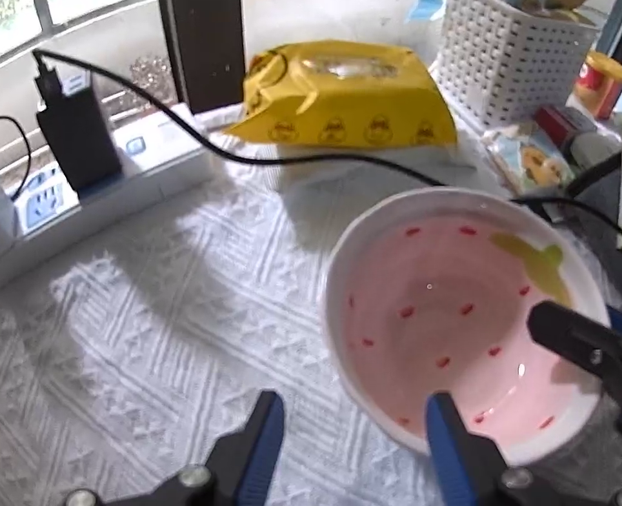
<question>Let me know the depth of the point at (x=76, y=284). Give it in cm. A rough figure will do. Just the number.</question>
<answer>21</answer>
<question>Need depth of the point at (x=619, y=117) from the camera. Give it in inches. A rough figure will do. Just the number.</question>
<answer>12</answer>
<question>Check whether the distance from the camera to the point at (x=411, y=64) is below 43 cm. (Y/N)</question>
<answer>Y</answer>
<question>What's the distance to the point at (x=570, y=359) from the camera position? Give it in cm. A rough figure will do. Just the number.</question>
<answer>12</answer>
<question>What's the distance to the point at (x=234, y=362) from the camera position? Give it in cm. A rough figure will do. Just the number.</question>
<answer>18</answer>
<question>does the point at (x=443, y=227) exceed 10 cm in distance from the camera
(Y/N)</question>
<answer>Y</answer>
